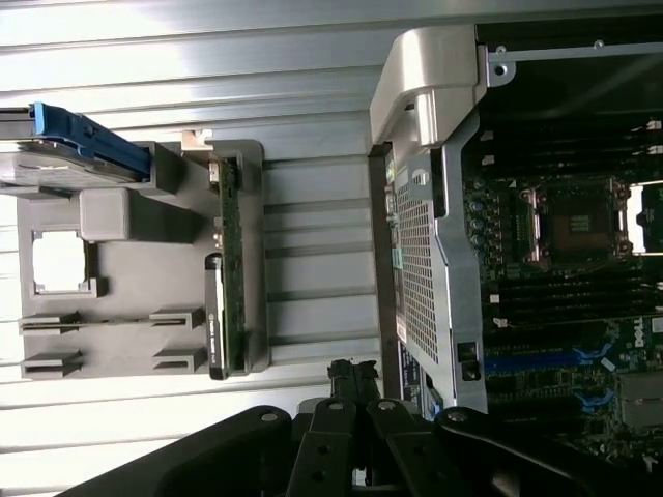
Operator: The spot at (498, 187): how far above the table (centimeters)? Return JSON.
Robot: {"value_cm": 1.7}
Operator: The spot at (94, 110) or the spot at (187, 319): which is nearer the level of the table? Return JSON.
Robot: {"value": "spot at (94, 110)"}
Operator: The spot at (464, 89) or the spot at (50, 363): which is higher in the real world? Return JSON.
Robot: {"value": "spot at (464, 89)"}
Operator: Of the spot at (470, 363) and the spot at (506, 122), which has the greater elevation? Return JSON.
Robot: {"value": "spot at (470, 363)"}
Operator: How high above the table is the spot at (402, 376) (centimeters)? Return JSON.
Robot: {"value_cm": 1.5}
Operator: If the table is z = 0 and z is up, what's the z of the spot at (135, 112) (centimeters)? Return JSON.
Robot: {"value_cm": 0.0}
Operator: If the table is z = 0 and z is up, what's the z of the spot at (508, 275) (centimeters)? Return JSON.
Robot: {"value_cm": 1.7}
